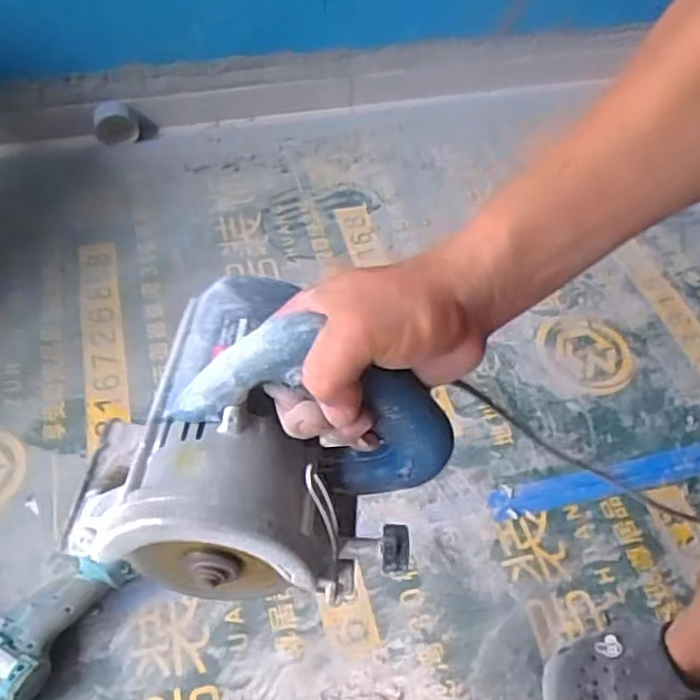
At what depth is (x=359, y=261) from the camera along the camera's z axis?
1306mm

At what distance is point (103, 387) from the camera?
106.6cm

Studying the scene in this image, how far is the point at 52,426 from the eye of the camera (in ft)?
3.299

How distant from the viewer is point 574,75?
5.516 ft

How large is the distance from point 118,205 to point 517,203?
1100 mm

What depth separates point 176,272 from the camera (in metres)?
1.220

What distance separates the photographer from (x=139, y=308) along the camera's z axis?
3.824ft

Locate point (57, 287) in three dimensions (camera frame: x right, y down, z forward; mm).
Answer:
(-507, -109, 1170)

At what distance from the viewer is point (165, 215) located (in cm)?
128.8

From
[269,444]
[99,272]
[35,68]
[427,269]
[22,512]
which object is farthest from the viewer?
[35,68]

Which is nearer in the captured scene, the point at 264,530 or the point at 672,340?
the point at 264,530

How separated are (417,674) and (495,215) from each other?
68.7 cm

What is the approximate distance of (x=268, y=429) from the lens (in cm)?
37.6

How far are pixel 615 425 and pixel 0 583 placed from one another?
0.919m

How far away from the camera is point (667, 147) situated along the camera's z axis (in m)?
0.323

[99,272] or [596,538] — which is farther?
[99,272]

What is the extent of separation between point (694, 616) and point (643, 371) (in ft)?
1.660

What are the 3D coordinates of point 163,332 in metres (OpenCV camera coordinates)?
(-0.314, -0.029, 1.141)

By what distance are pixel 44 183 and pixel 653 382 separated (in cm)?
115.9

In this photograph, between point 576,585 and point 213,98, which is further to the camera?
point 213,98

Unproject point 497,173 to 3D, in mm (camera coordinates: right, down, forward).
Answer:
(327, -393, 1543)

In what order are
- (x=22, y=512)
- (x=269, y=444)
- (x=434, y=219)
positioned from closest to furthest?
(x=269, y=444), (x=22, y=512), (x=434, y=219)

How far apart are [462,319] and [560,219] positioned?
0.067 metres
